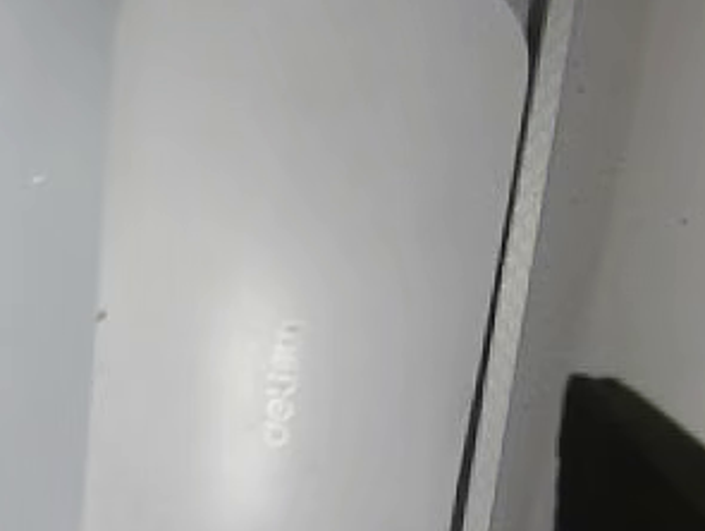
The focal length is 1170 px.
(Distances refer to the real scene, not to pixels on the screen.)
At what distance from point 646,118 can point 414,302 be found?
5.2 cm

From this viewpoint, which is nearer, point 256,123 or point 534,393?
point 256,123

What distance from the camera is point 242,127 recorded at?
20.5 cm

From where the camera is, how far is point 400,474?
0.738 ft

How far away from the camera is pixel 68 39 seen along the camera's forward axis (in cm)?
19.8

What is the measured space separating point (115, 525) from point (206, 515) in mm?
17

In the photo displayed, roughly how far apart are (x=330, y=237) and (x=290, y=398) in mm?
32

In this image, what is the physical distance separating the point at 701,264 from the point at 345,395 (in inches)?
2.74

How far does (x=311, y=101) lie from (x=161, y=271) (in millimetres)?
42

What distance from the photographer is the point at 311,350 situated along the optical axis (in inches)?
8.62

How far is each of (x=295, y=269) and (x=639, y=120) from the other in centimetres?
6.6

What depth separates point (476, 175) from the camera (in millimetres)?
208

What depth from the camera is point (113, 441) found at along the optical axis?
221 millimetres

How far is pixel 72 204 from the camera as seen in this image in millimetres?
210

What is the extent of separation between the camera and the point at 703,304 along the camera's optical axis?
0.23 m

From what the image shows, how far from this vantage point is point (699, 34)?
207mm

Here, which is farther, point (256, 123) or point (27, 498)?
point (27, 498)

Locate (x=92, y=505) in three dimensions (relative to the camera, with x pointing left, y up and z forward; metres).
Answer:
(0.050, -0.046, 0.222)

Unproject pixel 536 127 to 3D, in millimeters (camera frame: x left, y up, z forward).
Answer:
(-33, 25, 213)

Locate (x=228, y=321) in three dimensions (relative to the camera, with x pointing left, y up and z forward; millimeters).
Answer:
(23, -10, 217)
